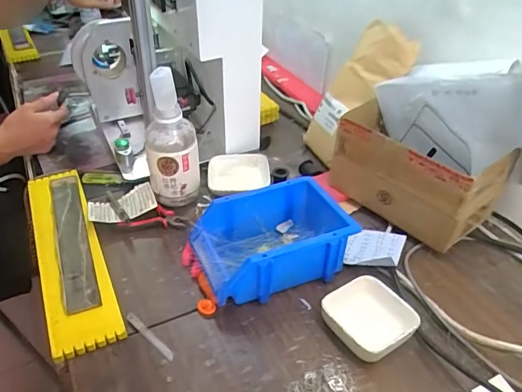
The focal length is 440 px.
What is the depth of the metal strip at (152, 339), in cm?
49.0
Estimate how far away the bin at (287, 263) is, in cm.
55.4
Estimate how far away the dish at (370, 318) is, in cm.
48.1
